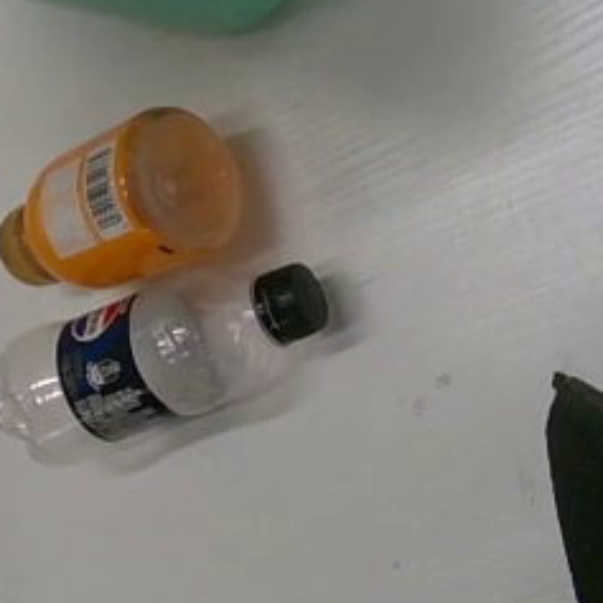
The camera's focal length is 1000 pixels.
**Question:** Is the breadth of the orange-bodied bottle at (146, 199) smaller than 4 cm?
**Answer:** no

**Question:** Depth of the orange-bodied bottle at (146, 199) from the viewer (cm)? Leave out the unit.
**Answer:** 38.4

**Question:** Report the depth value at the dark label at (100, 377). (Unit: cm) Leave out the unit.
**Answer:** 41.4

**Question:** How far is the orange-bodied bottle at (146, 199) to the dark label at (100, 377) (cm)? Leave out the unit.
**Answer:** 8.1

